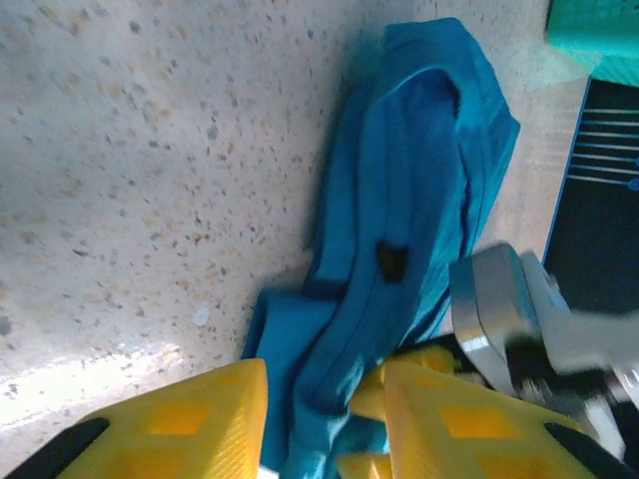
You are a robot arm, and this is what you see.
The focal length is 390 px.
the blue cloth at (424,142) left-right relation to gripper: Right
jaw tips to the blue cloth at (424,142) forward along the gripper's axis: 4.3 inches
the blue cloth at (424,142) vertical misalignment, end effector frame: Up by 1.3 inches
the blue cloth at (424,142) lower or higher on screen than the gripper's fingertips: Higher
